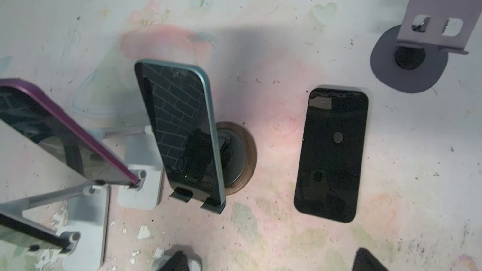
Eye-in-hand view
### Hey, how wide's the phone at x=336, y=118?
7.1 cm.

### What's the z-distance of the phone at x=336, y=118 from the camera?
27.1 cm.

